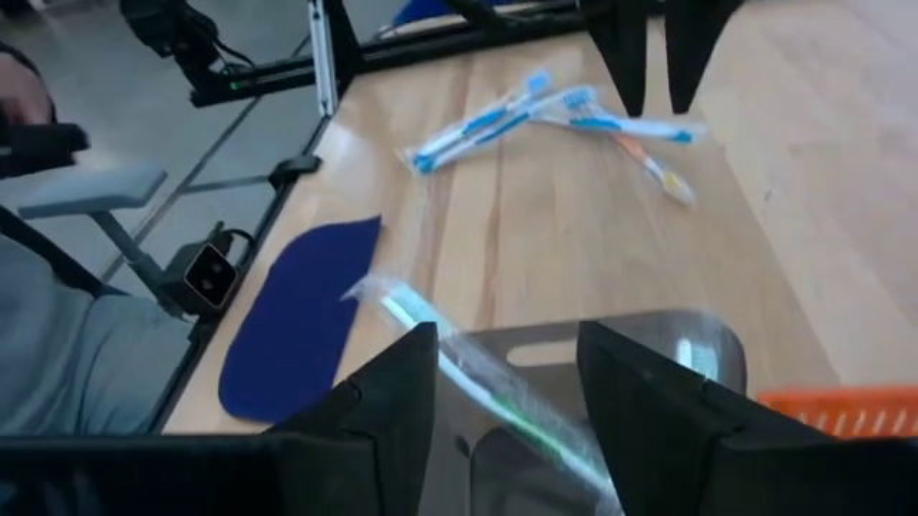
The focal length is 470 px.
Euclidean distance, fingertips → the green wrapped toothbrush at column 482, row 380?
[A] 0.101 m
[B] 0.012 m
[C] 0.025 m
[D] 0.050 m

A

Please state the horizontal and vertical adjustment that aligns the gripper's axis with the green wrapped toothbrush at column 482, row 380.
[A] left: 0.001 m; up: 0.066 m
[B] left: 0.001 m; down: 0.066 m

B

